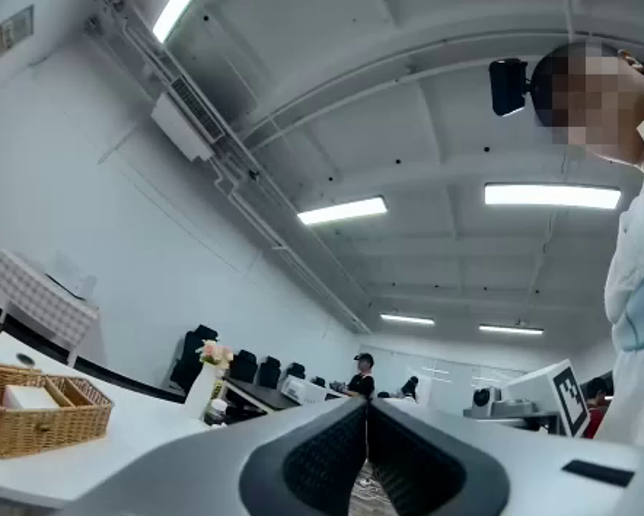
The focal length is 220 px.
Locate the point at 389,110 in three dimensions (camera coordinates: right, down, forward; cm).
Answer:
(66.4, -164.5, 216.1)

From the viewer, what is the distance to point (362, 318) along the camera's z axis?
5.889m

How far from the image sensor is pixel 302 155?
10.278 feet

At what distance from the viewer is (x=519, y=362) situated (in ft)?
10.506

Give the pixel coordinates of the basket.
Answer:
(40, 411)

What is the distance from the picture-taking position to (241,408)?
113.49 inches

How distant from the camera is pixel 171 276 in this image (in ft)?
9.185

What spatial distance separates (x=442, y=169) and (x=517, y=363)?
4.412 meters

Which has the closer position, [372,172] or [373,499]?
[373,499]

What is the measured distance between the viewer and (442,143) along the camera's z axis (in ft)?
7.171

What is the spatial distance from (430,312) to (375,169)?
12.960 feet

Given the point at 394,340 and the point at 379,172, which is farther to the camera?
the point at 394,340

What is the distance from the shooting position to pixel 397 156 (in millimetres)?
2594

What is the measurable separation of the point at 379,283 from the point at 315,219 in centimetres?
315.5

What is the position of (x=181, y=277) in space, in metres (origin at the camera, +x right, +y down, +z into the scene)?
(-1.950, 0.217, 2.898)

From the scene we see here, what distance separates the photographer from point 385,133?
7.894ft

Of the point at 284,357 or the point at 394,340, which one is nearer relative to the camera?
the point at 284,357

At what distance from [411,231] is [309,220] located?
1.753 m
